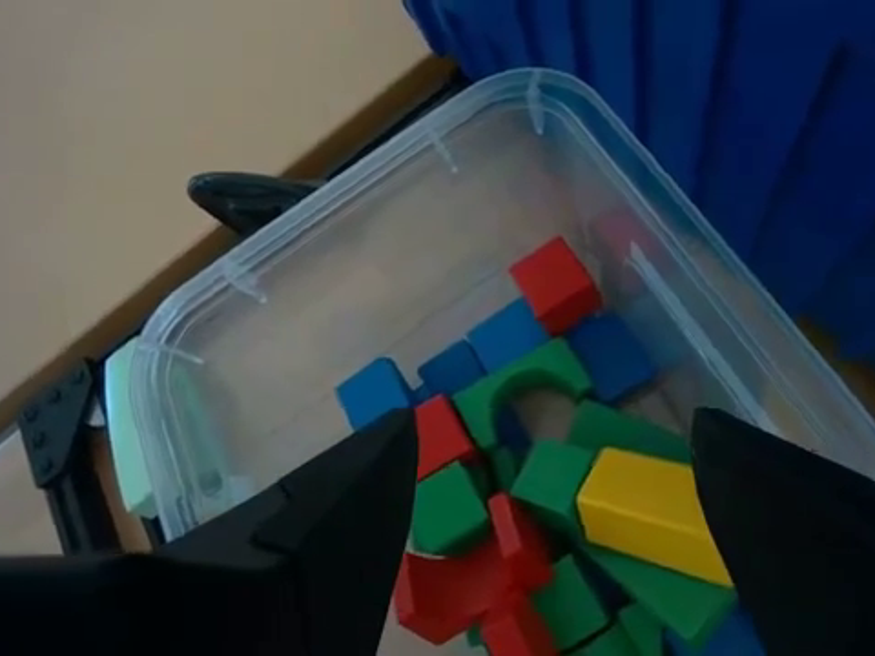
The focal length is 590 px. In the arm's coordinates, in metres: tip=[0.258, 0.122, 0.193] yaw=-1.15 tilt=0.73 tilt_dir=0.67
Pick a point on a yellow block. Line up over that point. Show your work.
Yellow block: at (653, 516)
Where the gripper would land: (611, 494)
Gap right in the image ≈ 0.016 m
Gap up in the image ≈ -0.009 m
Image right, in the arm's axes = (cos(yaw), sin(yaw)) = (cos(-1.15), sin(-1.15)) = (0.408, -0.913)
Image up, in the arm's axes = (-sin(yaw), cos(yaw)) = (0.913, 0.408)
Move = gap right · image right + gap up · image up = 0.016 · (0.408, -0.913) + (-0.009) · (0.913, 0.408) = (-0.002, -0.018) m
Target = tip + move = (0.258, 0.122) + (-0.002, -0.018) = (0.256, 0.104) m
Length of the move = √((-0.002)² + (-0.018)²) = 0.018 m
Lined up already (within 0.02 m)? 0.018 < 0.02, so yes
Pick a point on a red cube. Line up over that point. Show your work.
Red cube: at (556, 283)
Where the gripper would land: (611, 494)
Gap right in the image ≈ -0.019 m
Gap up in the image ≈ 0.095 m
Image right, in the arm's axes = (cos(yaw), sin(yaw)) = (cos(-1.15), sin(-1.15)) = (0.408, -0.913)
Image up, in the arm's axes = (-sin(yaw), cos(yaw)) = (0.913, 0.408)
Move = gap right · image right + gap up · image up = -0.019 · (0.408, -0.913) + 0.095 · (0.913, 0.408) = (0.079, 0.056) m
Target = tip + move = (0.258, 0.122) + (0.079, 0.056) = (0.337, 0.178) m
Length of the move = √(0.079² + 0.056²) = 0.097 m
Lined up already (within 0.02 m)? 0.097 ≥ 0.02, so no
